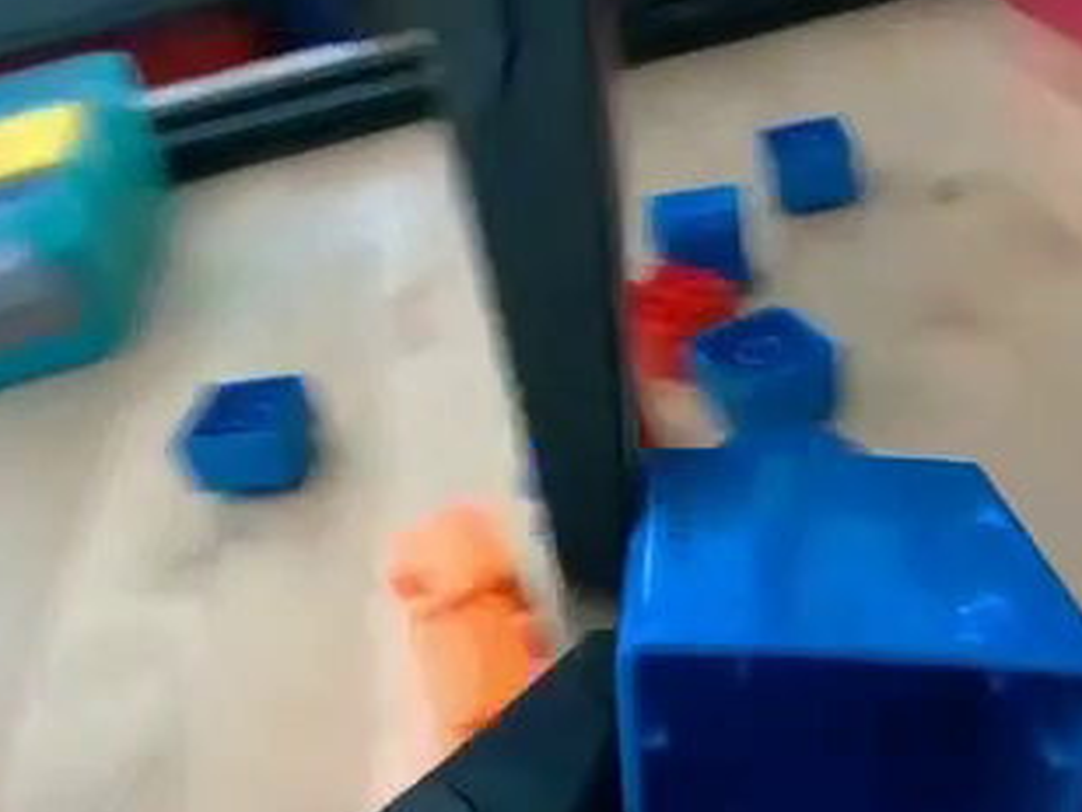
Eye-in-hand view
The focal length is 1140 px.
Q: Which way, right or left, is the wrong direction to pan the camera to centre the blue brick at x=250, y=432?
A: right
Q: If you rotated this photo by 180 degrees, would the blue block at x=863, y=659 be the lower of the two, compared with the blue brick at x=250, y=432?
A: no
Q: Switching this landscape shot to portrait by rotating it 90 degrees to the right, is the blue brick at x=250, y=432 above or below the blue block at x=863, y=659?
A: above
Q: If the camera had to face away from the blue block at x=863, y=659, which way would it rotate, left or right?
A: left
Q: Suppose we store range-from-camera for the blue brick at x=250, y=432 and the blue block at x=863, y=659. Which gets the maximum of the two ranges, the blue brick at x=250, y=432 or the blue block at x=863, y=659?
A: the blue brick
Q: With y growing downward, would a filter keeping objects whose y is smaller than the y of the blue block at x=863, y=659 keep the blue brick at x=250, y=432?
A: yes
